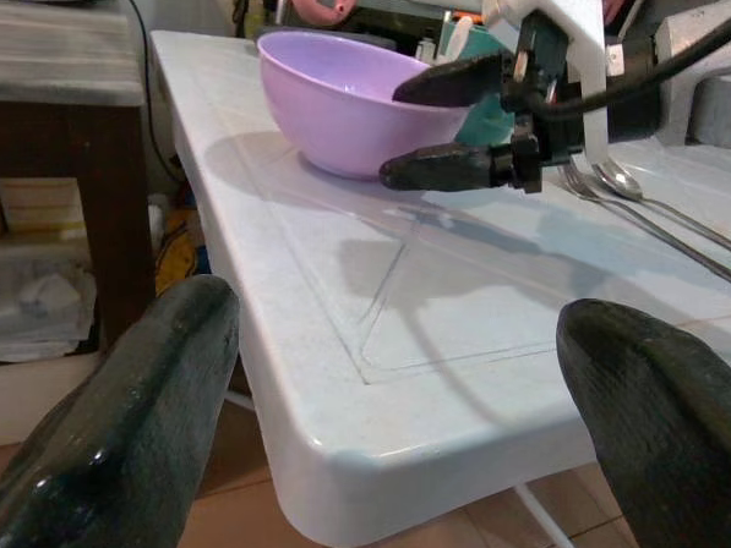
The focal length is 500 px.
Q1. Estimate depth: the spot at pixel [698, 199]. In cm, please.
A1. 43.2cm.

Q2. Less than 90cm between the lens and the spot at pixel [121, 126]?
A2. Yes.

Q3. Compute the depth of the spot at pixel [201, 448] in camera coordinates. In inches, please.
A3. 3.2in.

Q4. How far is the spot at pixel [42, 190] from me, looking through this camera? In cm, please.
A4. 92.1cm.

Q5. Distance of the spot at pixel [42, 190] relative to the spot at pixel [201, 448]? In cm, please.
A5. 103.9cm.

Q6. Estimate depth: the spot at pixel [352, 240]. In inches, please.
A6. 10.2in.

